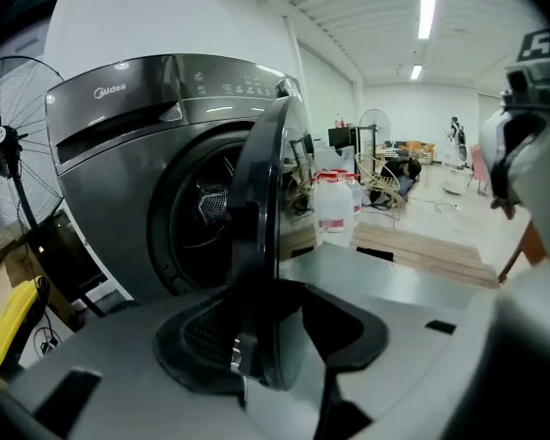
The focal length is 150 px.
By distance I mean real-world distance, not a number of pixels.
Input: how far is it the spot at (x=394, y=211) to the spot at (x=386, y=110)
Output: 4.77 m
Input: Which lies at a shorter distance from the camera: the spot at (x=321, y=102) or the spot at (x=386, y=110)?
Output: the spot at (x=321, y=102)
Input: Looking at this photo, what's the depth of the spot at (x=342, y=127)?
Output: 1.96 m
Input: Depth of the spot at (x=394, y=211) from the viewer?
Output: 1.65 m
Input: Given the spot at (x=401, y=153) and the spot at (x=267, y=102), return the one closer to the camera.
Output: the spot at (x=267, y=102)
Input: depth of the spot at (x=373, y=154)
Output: 2.33 m
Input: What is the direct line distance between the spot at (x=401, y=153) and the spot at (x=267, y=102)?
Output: 5.63 m
